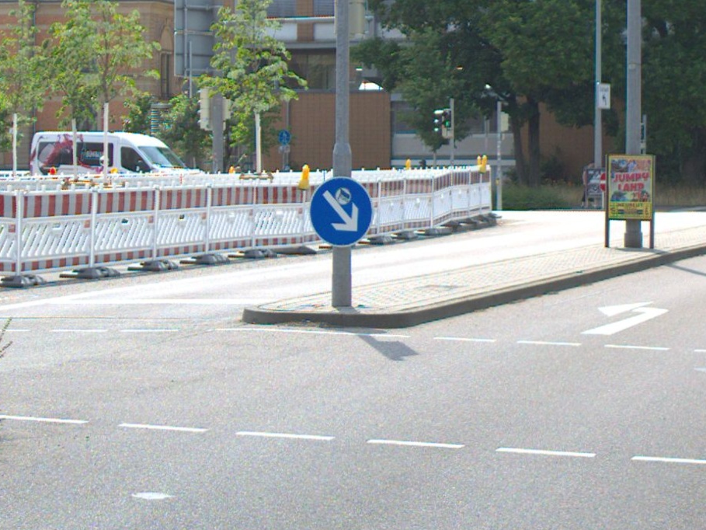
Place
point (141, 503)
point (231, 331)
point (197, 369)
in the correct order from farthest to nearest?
point (231, 331)
point (197, 369)
point (141, 503)

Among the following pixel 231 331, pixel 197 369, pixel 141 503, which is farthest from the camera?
pixel 231 331

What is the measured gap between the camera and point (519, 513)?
11.3m

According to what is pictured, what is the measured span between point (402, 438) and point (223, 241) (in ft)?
71.7

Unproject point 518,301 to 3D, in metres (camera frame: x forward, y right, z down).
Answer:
(25.31, 1.56, 0.34)

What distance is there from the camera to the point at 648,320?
23.8m

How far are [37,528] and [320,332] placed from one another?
11.0 metres

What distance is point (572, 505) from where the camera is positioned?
11.7 meters

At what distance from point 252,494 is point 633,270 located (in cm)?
1976

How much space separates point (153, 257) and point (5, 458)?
2089 centimetres

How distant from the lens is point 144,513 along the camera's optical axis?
1085 cm

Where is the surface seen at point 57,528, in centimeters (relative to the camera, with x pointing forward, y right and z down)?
(1048, -117, 103)

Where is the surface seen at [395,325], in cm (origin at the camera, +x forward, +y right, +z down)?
(2235, 36, 50)

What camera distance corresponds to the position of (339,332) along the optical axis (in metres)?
22.2

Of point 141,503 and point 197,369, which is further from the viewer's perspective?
point 197,369

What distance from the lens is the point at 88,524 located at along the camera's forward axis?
1052cm

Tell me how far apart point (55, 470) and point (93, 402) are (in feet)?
10.2

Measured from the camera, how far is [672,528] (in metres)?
11.1

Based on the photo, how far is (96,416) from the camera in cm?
1466

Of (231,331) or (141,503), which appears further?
(231,331)

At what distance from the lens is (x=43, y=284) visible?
96.0 ft

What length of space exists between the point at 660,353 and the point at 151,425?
261 inches
